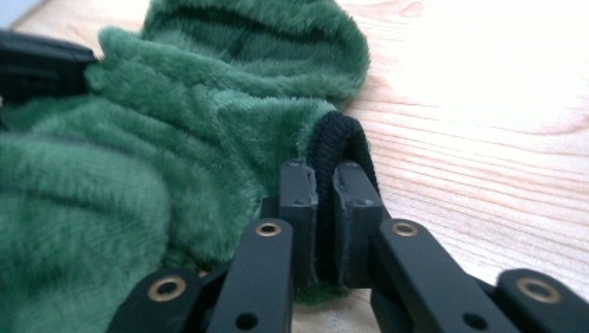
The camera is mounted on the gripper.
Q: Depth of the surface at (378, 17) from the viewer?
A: 165 mm
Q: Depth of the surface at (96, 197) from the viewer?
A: 86 mm
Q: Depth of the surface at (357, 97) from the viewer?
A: 132 mm
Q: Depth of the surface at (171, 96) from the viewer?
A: 116 mm
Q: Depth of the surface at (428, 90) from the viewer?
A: 133 mm
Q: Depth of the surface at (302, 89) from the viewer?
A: 110 mm
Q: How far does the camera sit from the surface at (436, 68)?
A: 139 mm
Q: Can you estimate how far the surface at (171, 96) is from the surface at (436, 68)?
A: 117 mm
